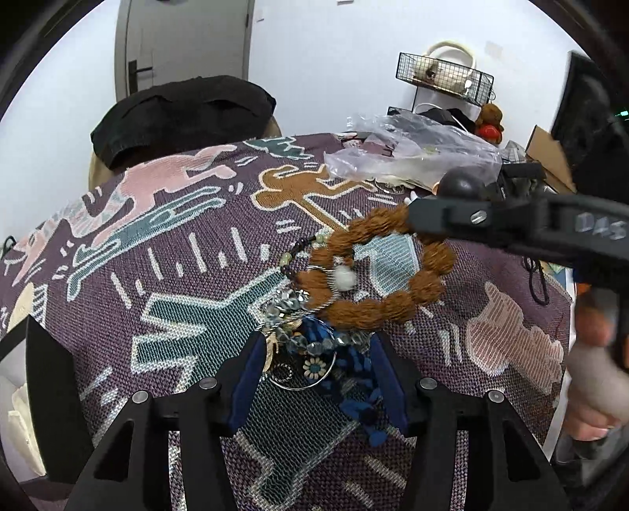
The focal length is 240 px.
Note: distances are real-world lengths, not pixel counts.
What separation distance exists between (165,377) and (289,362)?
3.43 inches

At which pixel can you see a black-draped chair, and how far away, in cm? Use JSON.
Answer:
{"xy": [181, 114], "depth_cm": 41.4}

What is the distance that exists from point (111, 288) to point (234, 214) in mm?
156

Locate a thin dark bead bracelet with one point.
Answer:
(303, 251)

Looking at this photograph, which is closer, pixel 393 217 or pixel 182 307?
pixel 393 217

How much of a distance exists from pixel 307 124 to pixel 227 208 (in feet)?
3.45

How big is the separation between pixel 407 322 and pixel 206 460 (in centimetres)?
17.0

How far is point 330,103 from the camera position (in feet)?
2.93

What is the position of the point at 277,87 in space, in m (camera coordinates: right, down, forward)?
(-0.224, -1.064, 1.067)

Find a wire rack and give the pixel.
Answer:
(444,78)

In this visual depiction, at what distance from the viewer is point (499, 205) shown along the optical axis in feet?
0.25

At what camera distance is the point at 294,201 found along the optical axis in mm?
282

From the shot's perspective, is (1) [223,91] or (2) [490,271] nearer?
(2) [490,271]

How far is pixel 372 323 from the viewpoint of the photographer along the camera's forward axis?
132mm

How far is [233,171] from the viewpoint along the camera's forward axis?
1.099 feet

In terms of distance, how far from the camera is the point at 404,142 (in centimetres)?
27.7

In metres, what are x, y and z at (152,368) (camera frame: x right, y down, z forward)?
(-0.114, 0.066, 0.130)

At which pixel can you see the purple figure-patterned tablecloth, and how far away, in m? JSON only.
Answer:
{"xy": [177, 314], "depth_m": 0.163}

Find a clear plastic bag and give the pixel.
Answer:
(413, 149)

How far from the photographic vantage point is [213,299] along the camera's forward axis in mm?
177

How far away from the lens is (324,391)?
137mm

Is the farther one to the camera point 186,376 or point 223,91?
point 223,91
